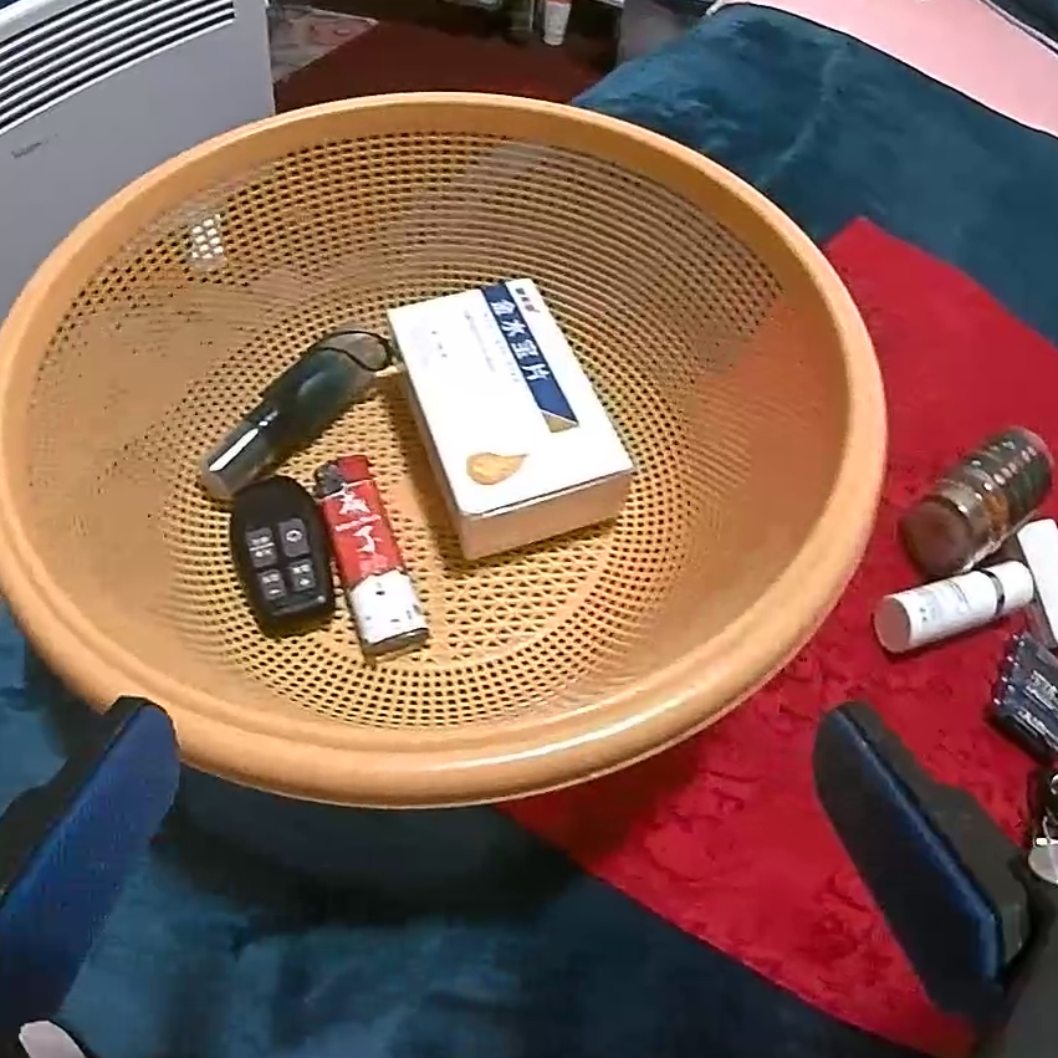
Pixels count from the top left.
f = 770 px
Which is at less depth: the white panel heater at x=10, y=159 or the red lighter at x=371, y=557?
the red lighter
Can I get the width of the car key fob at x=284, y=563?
about 3.4 centimeters
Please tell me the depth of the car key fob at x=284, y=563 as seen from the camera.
about 25.9 centimeters
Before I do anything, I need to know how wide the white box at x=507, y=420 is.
about 6.5 centimeters
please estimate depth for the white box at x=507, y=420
about 27.0 centimeters
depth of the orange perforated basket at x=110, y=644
about 14.4 centimeters
